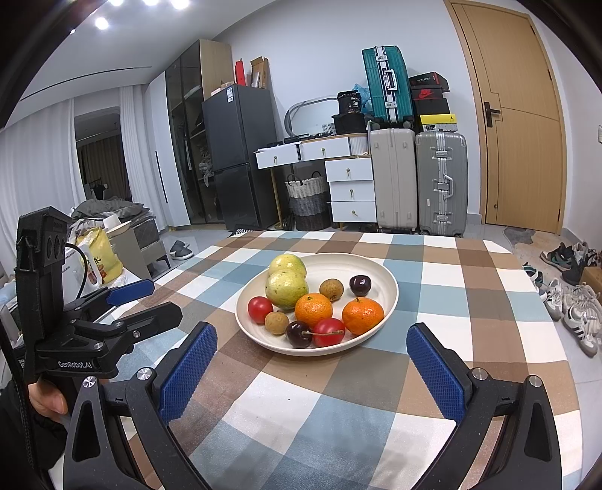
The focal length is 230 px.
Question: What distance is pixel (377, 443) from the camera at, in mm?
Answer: 151

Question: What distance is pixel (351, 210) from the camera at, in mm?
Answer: 2058

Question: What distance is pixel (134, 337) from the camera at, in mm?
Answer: 101

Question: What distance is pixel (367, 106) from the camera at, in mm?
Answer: 1655

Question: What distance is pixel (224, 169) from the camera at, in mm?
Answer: 2406

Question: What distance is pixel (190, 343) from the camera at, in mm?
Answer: 77

